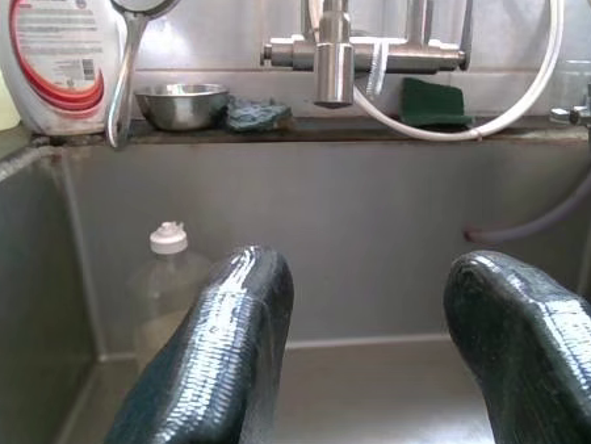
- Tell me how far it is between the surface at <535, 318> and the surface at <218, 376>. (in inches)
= 1.6
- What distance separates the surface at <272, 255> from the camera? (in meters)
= 0.093
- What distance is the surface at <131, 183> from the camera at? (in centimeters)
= 48.1
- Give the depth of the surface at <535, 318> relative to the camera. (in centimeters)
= 6.7
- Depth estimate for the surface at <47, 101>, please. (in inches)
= 17.8
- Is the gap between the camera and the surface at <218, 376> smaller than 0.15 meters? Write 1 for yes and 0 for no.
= 1
